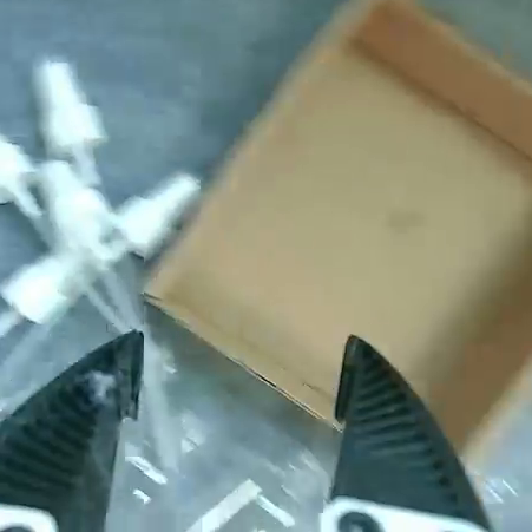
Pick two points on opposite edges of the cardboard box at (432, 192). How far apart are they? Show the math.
Real size ≈ 15.3 cm
Edges: (290, 396), (514, 76)
Size in pixels = sqrt((514 - 290)^2 + (396 - 76)^2) = 391 px
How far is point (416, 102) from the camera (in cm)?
24.4
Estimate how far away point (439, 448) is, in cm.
8.9
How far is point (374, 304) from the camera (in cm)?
24.7
